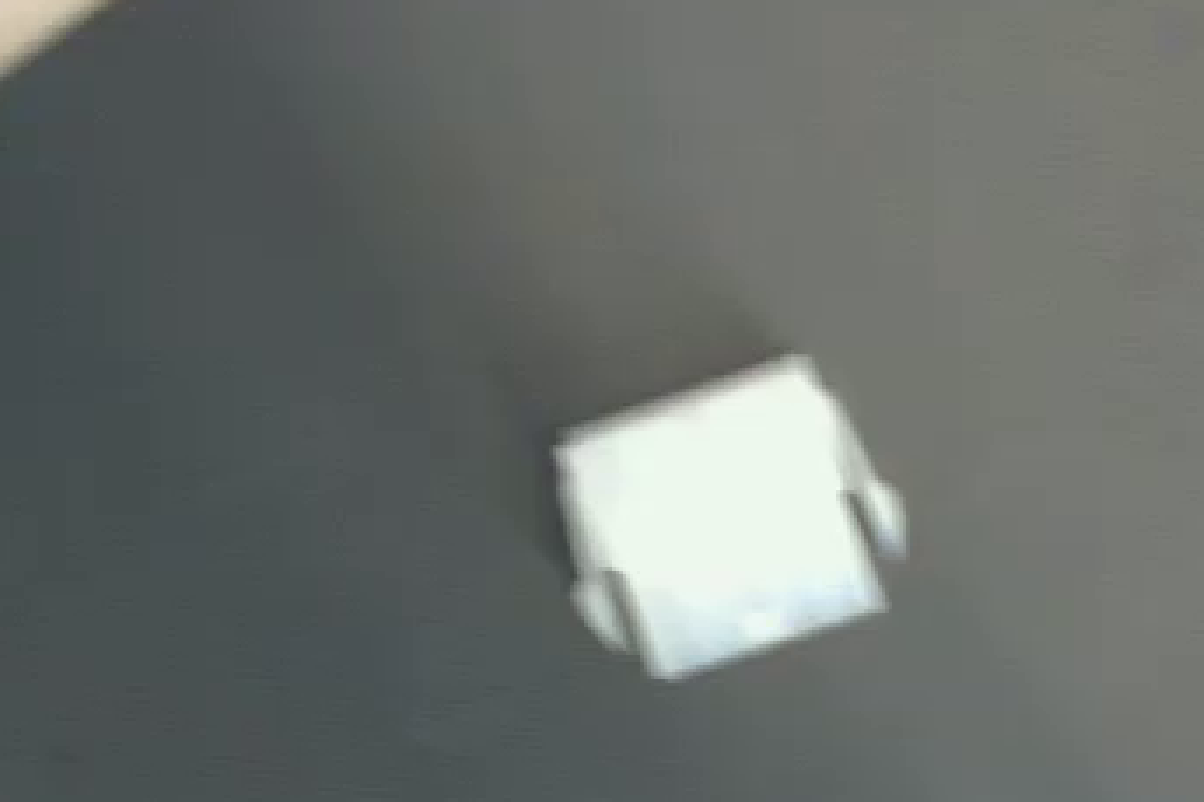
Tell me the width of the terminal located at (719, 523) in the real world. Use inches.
Approximately 1.2 inches.
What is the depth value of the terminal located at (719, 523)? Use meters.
Looks like 0.198 meters.
